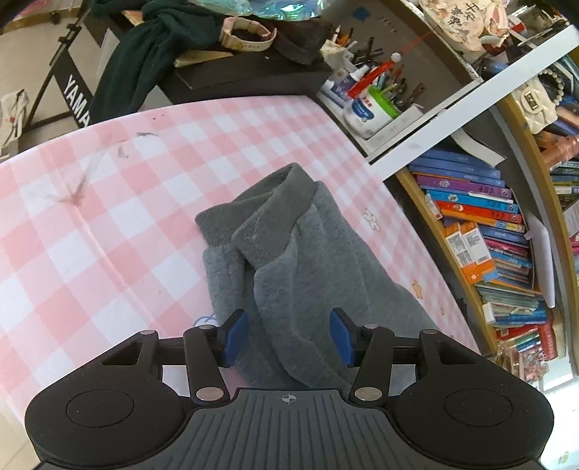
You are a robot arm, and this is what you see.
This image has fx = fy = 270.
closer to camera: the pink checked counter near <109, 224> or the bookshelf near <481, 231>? The pink checked counter
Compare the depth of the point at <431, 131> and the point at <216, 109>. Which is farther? The point at <431, 131>
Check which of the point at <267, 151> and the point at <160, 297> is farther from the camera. The point at <267, 151>
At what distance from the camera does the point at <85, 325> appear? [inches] 4.5 inches
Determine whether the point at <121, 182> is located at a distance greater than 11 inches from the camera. Nope
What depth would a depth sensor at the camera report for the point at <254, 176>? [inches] 10.2 inches
